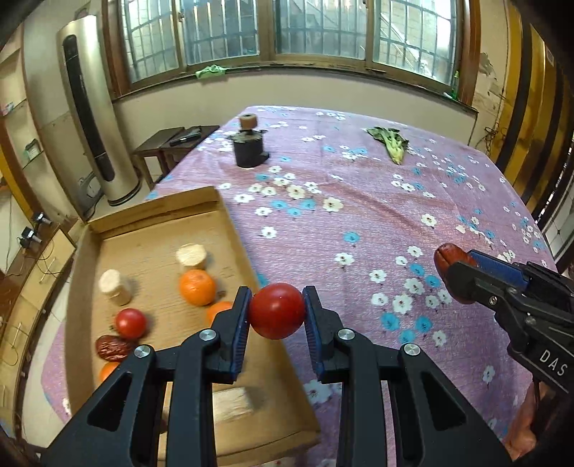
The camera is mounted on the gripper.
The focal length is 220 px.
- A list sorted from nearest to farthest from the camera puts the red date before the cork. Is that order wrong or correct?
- correct
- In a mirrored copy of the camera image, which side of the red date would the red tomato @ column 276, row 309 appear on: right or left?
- left
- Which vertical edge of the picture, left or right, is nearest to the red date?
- left
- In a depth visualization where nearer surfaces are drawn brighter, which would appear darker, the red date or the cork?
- the cork
